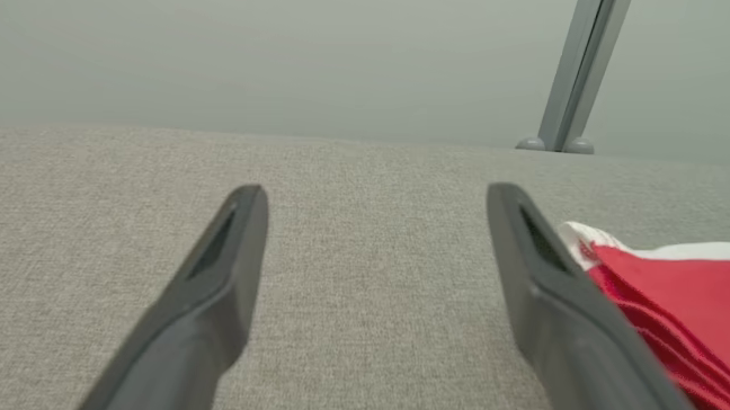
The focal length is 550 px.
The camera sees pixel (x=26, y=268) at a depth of 25.4 cm.
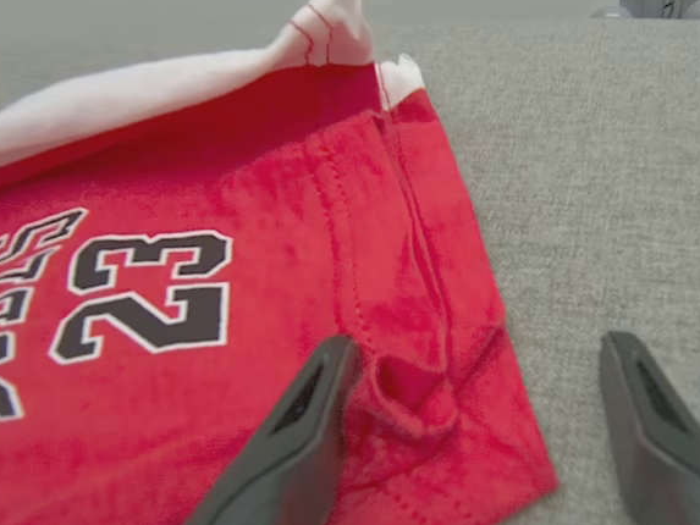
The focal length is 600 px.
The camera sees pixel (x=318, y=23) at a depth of 13.7 cm.
